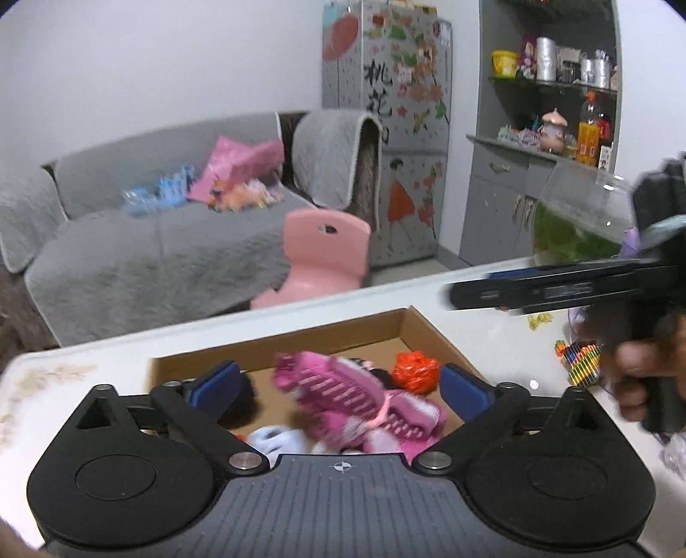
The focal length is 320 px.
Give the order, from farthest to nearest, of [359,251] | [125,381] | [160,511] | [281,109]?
[281,109], [359,251], [125,381], [160,511]

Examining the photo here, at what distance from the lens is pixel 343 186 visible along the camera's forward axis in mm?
1019

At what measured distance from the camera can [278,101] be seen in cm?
138.3

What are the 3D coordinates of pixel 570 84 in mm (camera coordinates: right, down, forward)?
(843, -771, 761)

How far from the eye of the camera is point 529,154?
0.968m

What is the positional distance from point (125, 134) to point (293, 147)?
2.745ft

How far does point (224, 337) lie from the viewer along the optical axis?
41.5 centimetres

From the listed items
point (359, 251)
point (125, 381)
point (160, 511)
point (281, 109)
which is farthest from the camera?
point (281, 109)

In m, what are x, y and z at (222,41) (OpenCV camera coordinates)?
(-0.571, -1.211, 1.108)

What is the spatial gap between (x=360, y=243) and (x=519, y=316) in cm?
46.9

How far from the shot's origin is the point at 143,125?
115.2 cm

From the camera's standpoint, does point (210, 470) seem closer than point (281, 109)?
Yes

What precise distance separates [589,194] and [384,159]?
0.989 metres

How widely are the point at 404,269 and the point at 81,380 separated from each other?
143.2 cm

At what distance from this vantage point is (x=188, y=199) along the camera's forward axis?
118.3 cm

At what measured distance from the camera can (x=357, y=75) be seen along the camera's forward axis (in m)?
1.077

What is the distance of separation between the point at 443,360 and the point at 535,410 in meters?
0.275

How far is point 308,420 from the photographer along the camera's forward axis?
1.006ft

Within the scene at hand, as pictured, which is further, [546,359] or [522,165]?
[522,165]

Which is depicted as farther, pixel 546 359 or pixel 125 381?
pixel 546 359

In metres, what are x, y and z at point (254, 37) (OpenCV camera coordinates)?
(-0.430, -1.253, 1.161)

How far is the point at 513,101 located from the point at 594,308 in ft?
4.736

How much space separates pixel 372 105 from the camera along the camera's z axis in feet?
3.700
